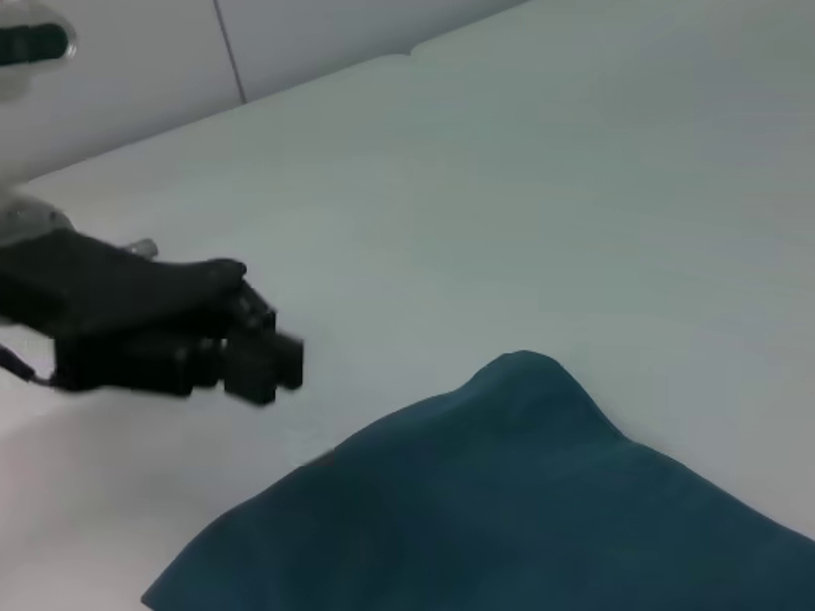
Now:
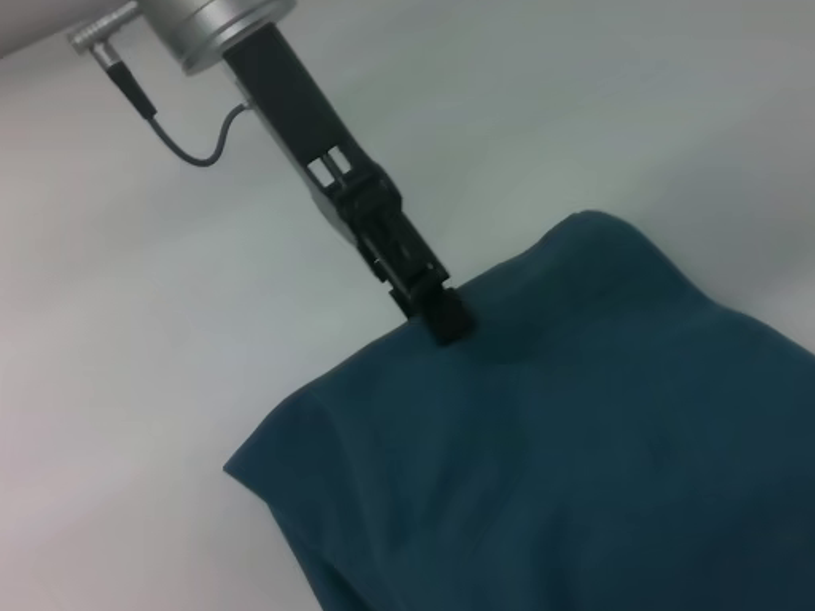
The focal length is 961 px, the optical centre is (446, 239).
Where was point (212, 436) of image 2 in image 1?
[135, 568]
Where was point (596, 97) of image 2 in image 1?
[536, 255]
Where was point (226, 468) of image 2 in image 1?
[146, 599]
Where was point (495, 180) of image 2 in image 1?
[437, 326]
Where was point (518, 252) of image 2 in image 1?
[455, 393]
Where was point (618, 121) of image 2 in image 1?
[555, 277]
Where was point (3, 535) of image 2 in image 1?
out of view
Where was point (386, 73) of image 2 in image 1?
[339, 228]
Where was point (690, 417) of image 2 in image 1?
[614, 554]
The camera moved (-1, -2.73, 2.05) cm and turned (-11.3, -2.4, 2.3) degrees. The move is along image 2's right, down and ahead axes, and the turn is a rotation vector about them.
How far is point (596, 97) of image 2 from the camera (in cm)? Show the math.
Match in image 1: (536, 255)
Lens distortion: small
Without the rotation = (536, 255) rotated by (11.3, 2.4, -2.3) degrees = (575, 59)
Disparity in y = 59 - 97 = -38 px
Pixels from centre = 59 - 239 = -180 px
Depth = (focal length * move down - pixels from centre * move ahead) / disparity = (961 * (-2.73) - (-180) * 2.05) / (-38) = (-2623.53 - (-369)) / (-38) = -2254.53 / (-38) = 59.3 cm
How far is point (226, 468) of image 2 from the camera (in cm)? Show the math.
Match in image 1: (146, 599)
Lens distortion: small
Without the rotation = (146, 599) rotated by (11.3, 2.4, -2.3) degrees = (214, 402)
Disparity in y = 402 - 468 = -66 px
Pixels from centre = 402 - 239 = 163 px
Depth = (focal length * move down - pixels from centre * move ahead) / disparity = (961 * (-2.73) - 163 * 2.05) / (-66) = (-2623.53 - 334.15) / (-66) = -2957.68 / (-66) = 44.8 cm
